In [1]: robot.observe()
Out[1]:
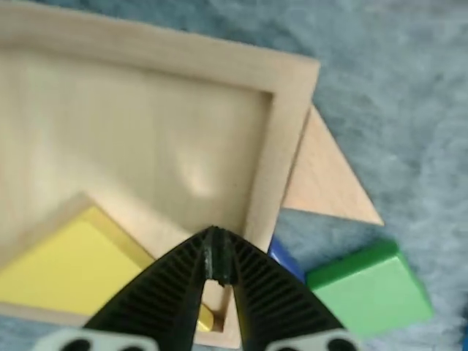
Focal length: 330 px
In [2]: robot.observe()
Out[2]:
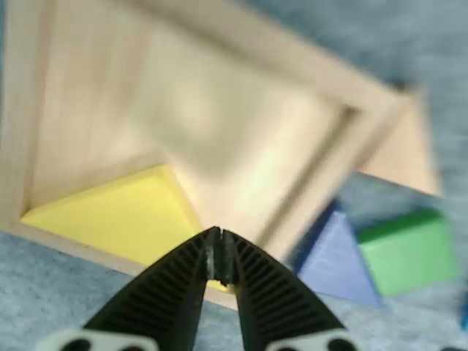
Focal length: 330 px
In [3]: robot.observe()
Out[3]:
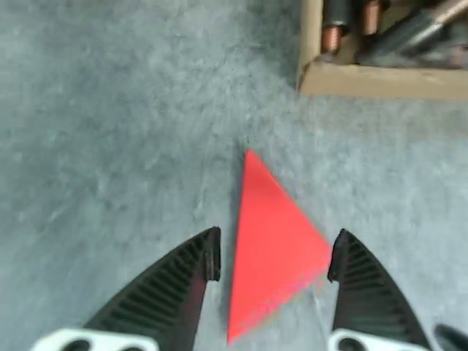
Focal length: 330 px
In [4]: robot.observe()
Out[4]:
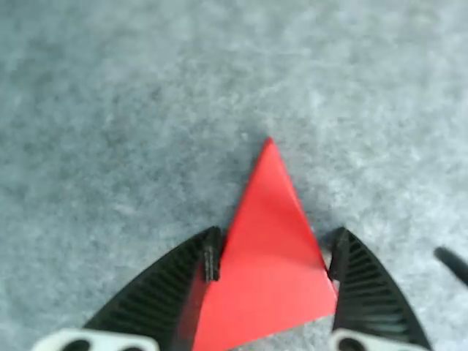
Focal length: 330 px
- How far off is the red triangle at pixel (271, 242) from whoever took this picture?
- 115 mm.
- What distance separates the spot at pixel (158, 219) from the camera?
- 121 mm.
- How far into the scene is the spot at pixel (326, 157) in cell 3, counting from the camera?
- 171 mm.
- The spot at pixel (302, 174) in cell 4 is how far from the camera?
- 113 mm.
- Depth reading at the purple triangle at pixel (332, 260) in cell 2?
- 147 mm.
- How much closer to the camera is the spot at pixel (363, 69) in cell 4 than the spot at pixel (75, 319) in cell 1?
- 34 mm.
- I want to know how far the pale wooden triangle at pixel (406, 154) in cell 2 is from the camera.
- 120 mm.
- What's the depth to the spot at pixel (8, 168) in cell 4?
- 118 mm.
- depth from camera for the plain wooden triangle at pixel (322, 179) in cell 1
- 106 mm.
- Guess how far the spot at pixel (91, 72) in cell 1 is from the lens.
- 96 mm.
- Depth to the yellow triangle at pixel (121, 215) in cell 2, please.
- 139 mm.
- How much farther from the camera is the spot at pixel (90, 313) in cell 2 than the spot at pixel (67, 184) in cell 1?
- 71 mm.
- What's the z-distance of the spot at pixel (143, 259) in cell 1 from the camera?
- 123 mm.
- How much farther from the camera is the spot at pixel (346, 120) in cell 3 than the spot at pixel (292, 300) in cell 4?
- 49 mm.
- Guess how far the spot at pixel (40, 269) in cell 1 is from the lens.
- 124 mm.
